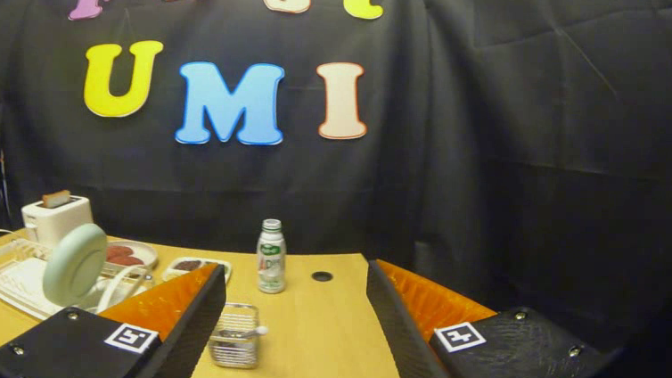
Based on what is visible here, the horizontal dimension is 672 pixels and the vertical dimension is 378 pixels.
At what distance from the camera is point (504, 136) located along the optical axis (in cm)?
68.1

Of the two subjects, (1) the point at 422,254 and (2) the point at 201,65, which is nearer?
(2) the point at 201,65

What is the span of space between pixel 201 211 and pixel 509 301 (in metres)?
0.971

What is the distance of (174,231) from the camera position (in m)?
0.863

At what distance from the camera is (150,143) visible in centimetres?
79.7

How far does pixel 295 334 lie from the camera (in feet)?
1.463

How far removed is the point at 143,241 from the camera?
0.837 metres

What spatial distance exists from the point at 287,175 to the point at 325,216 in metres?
0.207

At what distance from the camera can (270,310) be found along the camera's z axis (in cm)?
52.1

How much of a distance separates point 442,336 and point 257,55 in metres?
0.991

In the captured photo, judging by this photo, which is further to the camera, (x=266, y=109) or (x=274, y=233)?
(x=266, y=109)

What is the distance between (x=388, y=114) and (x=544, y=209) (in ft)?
2.102

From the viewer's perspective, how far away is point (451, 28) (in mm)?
809

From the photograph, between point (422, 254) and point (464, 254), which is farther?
point (422, 254)

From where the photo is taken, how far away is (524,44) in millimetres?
555

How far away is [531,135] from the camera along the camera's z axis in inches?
23.18

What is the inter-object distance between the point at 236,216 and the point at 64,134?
2.423 feet

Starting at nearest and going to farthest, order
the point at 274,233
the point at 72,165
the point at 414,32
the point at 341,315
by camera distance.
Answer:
the point at 341,315 → the point at 274,233 → the point at 72,165 → the point at 414,32

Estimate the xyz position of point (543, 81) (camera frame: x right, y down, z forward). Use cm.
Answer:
(51.4, -26.6, 52.6)

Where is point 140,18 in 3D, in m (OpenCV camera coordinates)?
(-0.695, -0.687, 0.695)

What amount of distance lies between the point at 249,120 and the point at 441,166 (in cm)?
65.5

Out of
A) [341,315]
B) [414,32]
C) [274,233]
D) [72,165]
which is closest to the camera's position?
[341,315]

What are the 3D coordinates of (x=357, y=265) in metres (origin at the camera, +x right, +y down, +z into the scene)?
(0.063, 0.241, 0.779)
